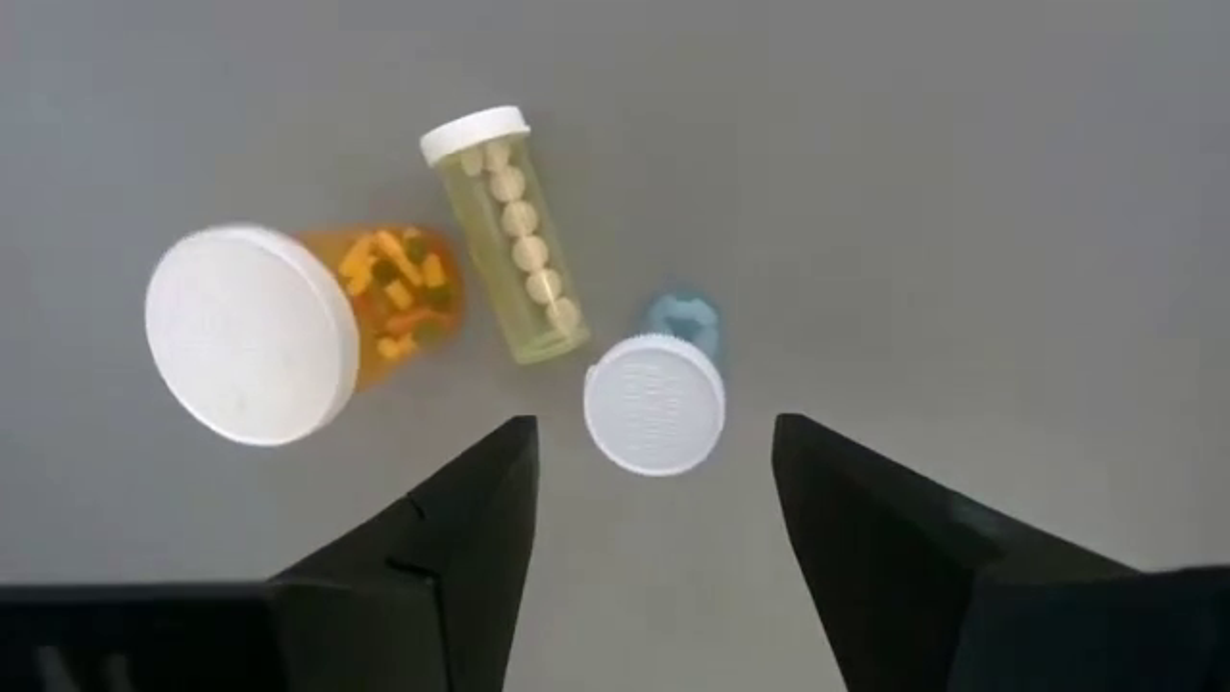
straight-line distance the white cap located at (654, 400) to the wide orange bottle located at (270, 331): 7.5cm
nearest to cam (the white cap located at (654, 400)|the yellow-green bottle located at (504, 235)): The white cap
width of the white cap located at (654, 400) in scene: 2.6cm
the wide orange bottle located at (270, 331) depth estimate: 12.0cm
